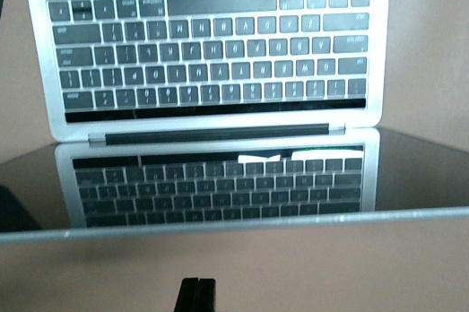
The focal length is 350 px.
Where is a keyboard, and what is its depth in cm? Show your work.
Position in the image: (134, 54)
Opposite edges: (56, 59), (367, 48)
Size in pixels = sqrt((367 - 56)^2 + (59 - 48)^2) = 311 px
Physical size ≈ 27.2 cm
Distance from the camera = focal length * physical size / size in pixels = 350 * 27.2 / 311 = 30.6 cm
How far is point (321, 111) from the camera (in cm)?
31.6
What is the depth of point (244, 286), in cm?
36.6
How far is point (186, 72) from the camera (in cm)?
30.4
